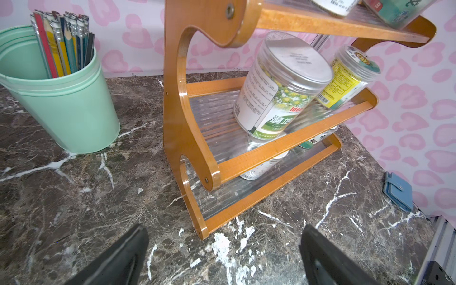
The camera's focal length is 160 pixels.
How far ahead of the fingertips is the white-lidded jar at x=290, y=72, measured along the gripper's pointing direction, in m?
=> Projected onto the approach axis, the distance from the fingertips to the white-lidded jar at x=290, y=72 comes to 0.103 meters.
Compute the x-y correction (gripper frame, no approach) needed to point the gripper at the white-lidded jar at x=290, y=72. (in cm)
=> Aligning the claw with the white-lidded jar at x=290, y=72 in the tool frame takes 6.5 centimeters to the right and 7.4 centimeters up.
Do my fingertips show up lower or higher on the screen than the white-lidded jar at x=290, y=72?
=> The fingertips are lower in the picture.
